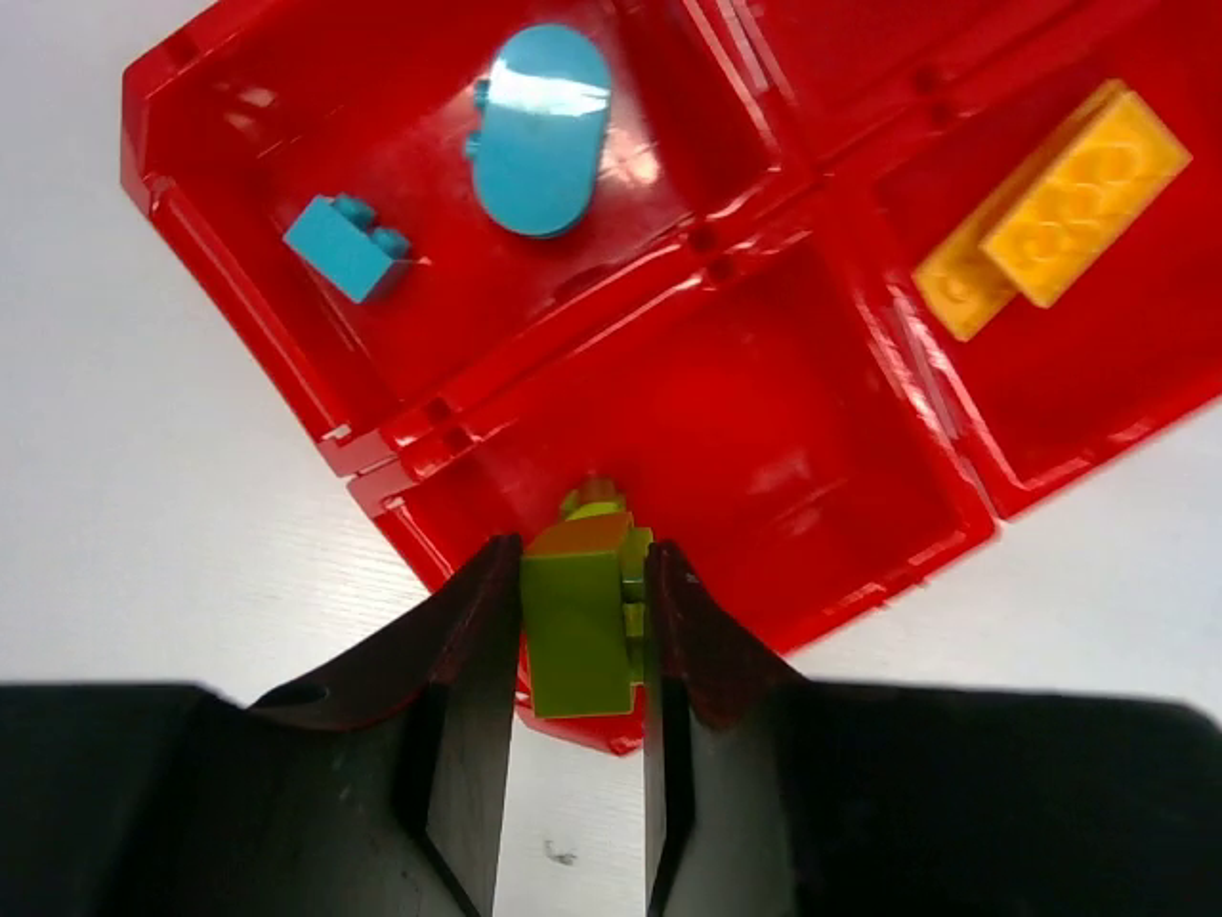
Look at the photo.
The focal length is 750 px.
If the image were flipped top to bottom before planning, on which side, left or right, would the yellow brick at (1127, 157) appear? right
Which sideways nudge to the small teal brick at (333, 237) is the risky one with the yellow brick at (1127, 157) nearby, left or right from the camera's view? right
